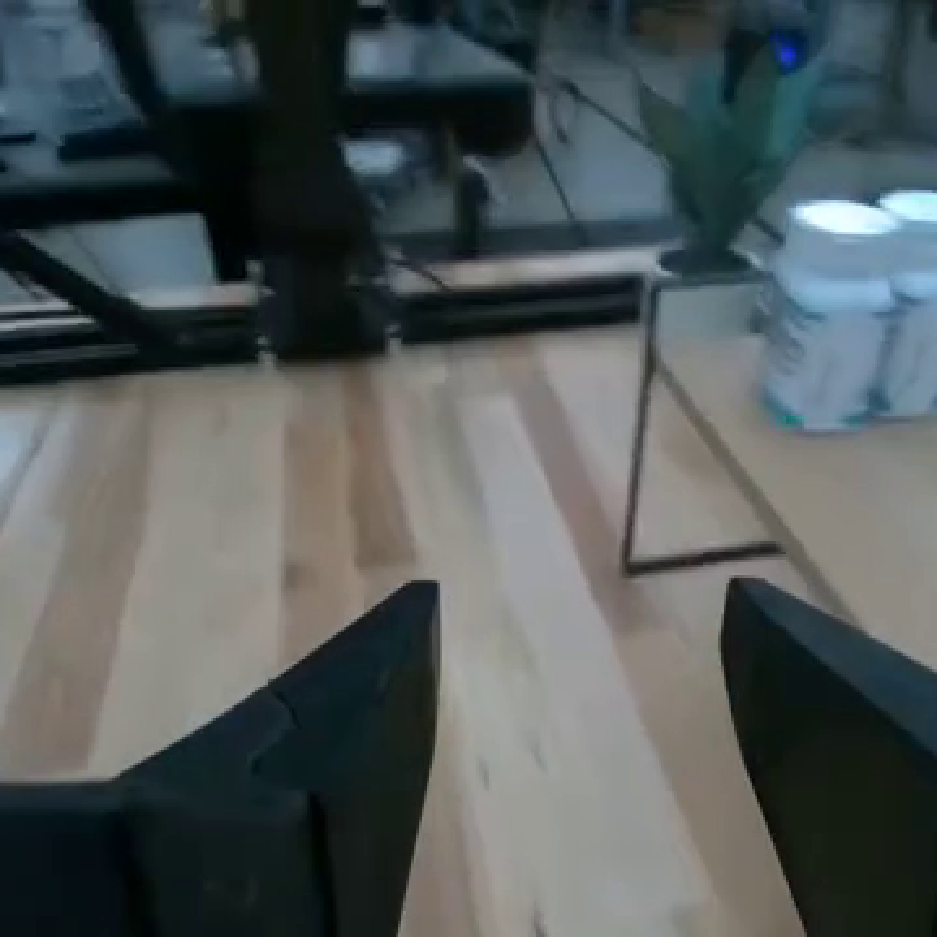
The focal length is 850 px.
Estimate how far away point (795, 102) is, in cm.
68.8
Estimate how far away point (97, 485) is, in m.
0.599
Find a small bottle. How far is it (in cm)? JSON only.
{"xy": [826, 300], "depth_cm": 32.2}
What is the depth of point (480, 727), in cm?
41.7
